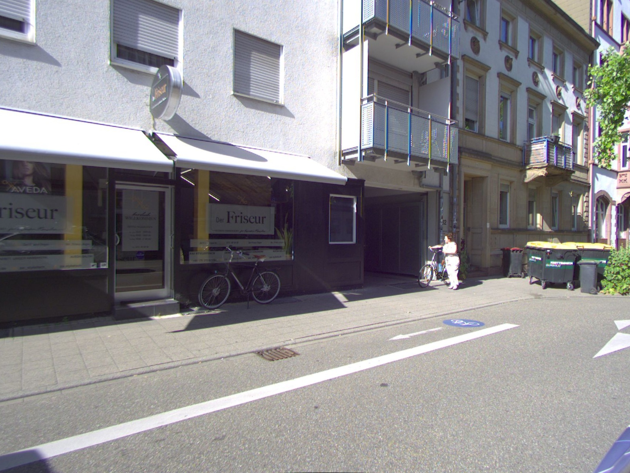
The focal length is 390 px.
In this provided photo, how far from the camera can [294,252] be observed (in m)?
9.07

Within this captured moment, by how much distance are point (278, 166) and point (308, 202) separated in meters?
2.37

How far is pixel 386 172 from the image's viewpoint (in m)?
10.8

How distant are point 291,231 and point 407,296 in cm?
316

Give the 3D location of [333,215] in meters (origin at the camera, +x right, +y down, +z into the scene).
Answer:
(0.48, -0.50, 9.95)

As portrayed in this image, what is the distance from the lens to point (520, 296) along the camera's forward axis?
10042 millimetres

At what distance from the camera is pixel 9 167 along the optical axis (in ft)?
20.2

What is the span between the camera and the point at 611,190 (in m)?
21.3

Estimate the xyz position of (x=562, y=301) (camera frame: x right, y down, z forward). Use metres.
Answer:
(5.95, 1.51, 9.24)

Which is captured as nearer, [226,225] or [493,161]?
[226,225]

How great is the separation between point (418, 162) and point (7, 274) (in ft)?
28.7

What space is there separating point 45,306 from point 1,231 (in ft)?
4.08

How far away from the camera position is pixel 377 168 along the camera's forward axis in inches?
419

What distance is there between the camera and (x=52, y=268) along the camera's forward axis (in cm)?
636

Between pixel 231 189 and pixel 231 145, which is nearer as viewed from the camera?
pixel 231 145

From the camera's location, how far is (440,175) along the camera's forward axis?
40.1 feet

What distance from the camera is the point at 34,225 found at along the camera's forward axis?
6243 millimetres

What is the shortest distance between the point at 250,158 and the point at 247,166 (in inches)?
21.1

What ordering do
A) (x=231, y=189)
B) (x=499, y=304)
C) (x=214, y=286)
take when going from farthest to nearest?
(x=231, y=189) → (x=499, y=304) → (x=214, y=286)

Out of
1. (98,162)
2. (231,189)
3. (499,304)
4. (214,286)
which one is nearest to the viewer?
(98,162)

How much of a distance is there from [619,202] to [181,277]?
25.2m

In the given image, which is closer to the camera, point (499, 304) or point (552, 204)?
point (499, 304)

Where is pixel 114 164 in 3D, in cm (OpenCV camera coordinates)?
(-260, -90, 515)
